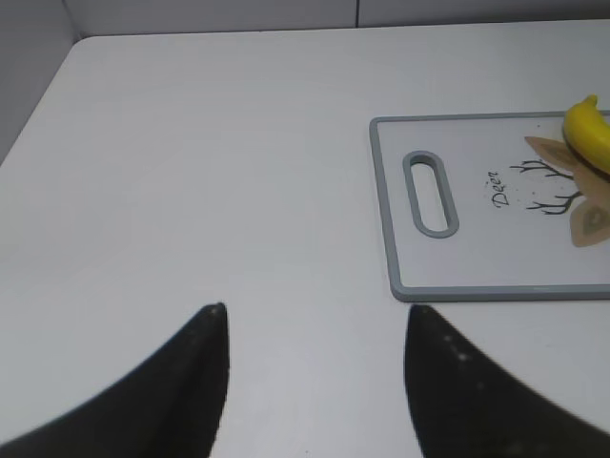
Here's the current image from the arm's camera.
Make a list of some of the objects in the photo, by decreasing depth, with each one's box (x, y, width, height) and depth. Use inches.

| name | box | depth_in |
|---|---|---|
| yellow banana | [563, 94, 47, 80] | 17.8 |
| white cutting board | [371, 114, 239, 188] | 16.4 |

